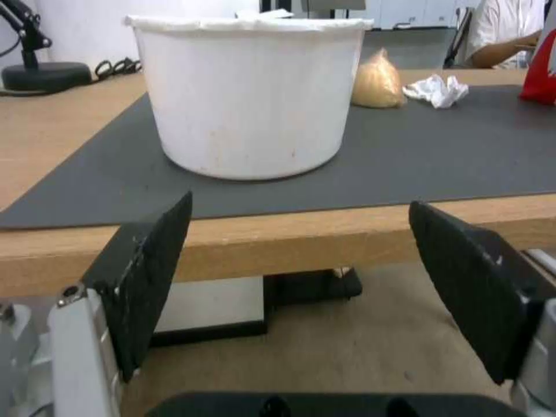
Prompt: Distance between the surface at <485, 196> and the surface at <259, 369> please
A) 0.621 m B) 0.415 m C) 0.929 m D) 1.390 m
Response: C)

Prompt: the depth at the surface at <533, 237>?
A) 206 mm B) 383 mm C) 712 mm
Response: A)

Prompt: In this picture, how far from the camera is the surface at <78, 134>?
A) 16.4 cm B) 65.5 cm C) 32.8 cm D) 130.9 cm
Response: C)

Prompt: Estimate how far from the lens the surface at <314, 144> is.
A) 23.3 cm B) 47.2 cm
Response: A)

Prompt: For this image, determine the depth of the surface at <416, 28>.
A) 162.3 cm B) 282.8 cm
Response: B)

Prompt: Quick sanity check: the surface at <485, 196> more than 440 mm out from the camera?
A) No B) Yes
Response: A)

